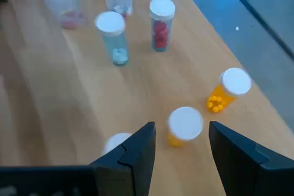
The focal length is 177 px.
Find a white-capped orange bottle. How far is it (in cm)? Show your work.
Pixel: (182, 126)
Edges: (185, 107), (185, 141)
Apparent size = 141 − 107 = 34 px
Real size ≈ 2.8 cm
Depth = focal length × real size ÷ apparent size = 177 × 2.8 ÷ 34 = 14.6 cm
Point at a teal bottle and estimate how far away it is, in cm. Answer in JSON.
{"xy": [112, 36], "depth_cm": 16.9}
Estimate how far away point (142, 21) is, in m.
0.248
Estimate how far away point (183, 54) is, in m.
0.233
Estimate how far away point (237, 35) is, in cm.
153.9
